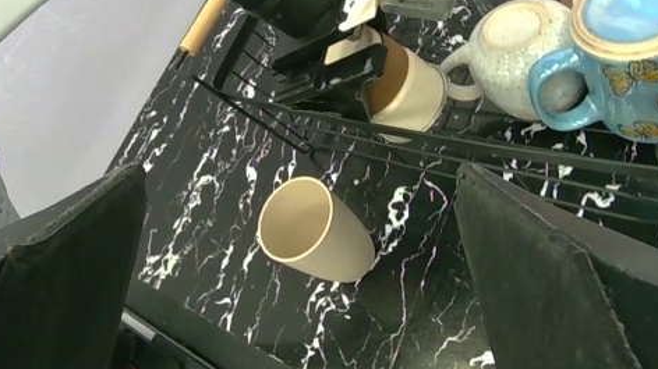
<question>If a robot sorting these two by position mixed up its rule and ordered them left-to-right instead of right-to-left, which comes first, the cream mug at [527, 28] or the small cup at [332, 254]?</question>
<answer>the small cup</answer>
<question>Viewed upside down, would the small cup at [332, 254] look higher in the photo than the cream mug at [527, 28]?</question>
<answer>yes</answer>
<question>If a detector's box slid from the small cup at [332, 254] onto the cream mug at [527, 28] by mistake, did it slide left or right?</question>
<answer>right</answer>
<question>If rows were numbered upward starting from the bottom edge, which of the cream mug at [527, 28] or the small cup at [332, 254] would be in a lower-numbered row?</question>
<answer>the small cup</answer>
